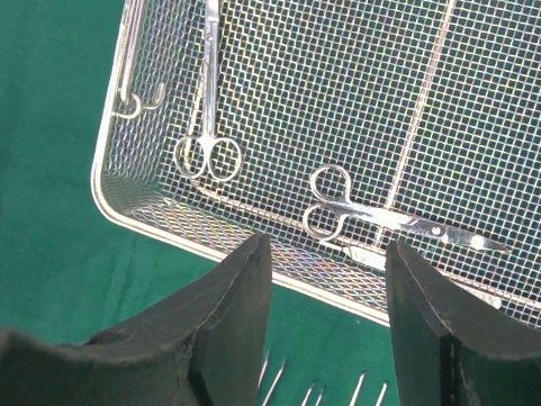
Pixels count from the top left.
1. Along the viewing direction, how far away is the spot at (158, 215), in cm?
The depth is 33.9 cm.
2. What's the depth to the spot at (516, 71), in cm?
It's 28.2 cm away.
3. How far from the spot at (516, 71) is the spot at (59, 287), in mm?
Close to 388 mm.
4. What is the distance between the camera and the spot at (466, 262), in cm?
About 30.6 cm.
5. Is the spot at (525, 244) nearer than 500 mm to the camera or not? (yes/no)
Yes.
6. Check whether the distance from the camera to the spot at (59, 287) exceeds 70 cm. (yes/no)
No.
